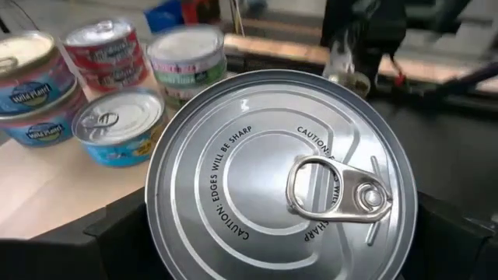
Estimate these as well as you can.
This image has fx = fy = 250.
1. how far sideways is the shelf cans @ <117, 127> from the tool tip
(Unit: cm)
left: 13.0
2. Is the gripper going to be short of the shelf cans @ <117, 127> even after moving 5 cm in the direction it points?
Yes.
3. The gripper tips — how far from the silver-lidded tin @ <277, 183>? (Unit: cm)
2.8
